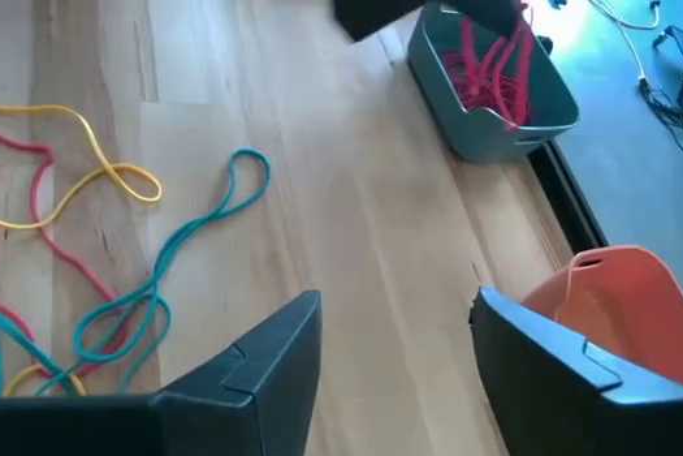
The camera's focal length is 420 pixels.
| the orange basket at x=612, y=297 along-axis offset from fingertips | 18.8 centimeters. |
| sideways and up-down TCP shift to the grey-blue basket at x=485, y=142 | Right 8.5 centimeters, up 0.8 centimeters. |
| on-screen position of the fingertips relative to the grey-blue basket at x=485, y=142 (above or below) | Below. |
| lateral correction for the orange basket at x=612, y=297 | Right. |
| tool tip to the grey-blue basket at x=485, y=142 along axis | 23.5 centimeters. |
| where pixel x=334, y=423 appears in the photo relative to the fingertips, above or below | Below. |
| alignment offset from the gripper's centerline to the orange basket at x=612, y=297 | Right 18.0 centimeters, down 10.1 centimeters. |
